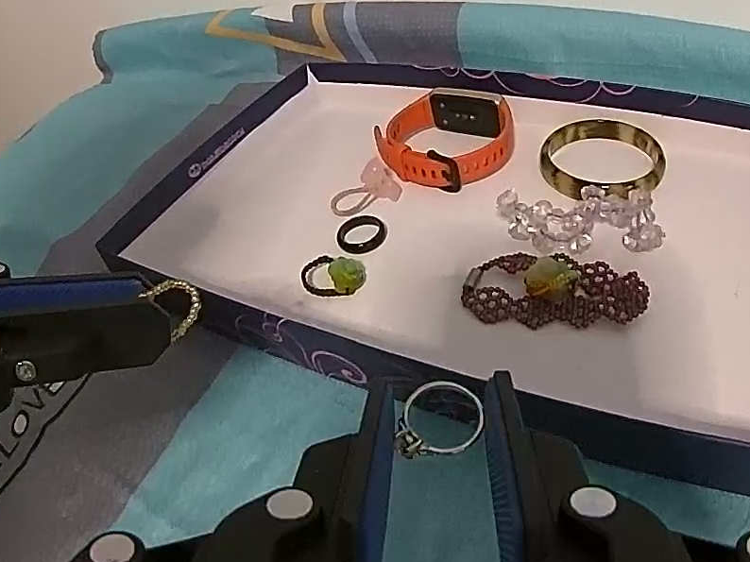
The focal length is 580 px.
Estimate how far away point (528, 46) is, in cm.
34.9
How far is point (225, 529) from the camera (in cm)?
7.2
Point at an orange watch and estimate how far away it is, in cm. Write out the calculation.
Location: (470, 112)
Edge pixels: (390, 167), (509, 110)
Span in the image = sqrt((509 - 390)**2 + (167 - 110)**2) = 132 px
True span ~ 6.9 cm
Depth = focal length * true span / span in the image = 580 * 6.9 / 132 = 30.3 cm
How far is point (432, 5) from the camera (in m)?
0.372
